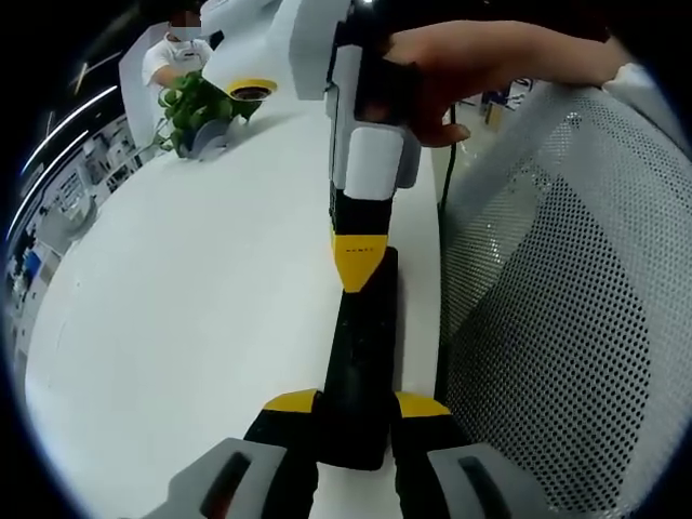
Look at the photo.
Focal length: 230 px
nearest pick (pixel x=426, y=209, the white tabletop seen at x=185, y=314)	The white tabletop seen at x=185, y=314
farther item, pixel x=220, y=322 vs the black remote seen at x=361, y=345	Pixel x=220, y=322
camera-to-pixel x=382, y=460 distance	84 mm
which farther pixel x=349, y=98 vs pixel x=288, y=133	Pixel x=288, y=133
